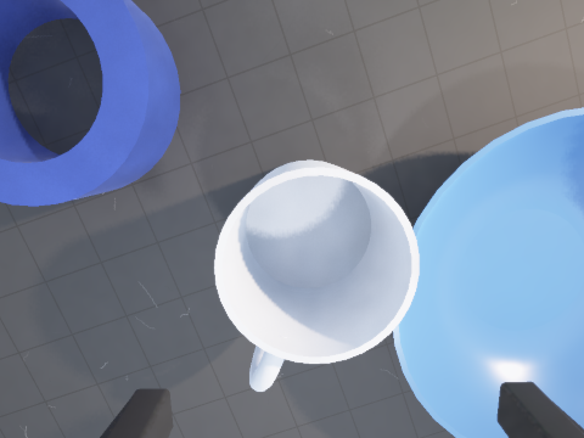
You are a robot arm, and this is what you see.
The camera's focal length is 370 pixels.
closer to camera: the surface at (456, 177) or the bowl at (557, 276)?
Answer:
The surface at (456, 177) is closer.
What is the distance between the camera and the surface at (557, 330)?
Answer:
It's 0.23 meters away.
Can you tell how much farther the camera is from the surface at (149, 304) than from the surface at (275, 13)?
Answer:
Roughly 0.03 meters.
